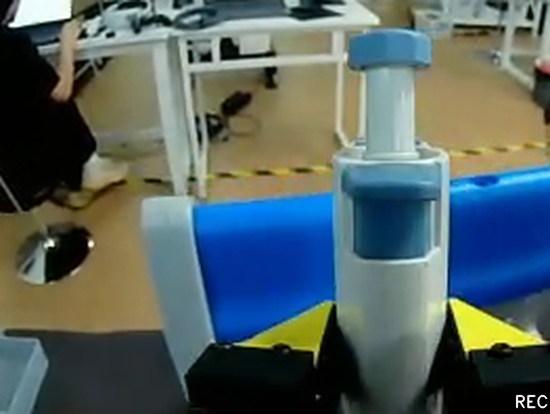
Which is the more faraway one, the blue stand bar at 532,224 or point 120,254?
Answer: point 120,254
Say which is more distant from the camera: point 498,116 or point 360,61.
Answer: point 498,116
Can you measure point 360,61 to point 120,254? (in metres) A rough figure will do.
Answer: 1.8 meters
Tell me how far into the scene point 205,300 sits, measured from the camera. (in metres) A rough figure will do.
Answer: 0.2 meters
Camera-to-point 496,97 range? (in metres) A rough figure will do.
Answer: 2.7 meters
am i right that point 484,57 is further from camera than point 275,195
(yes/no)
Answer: yes
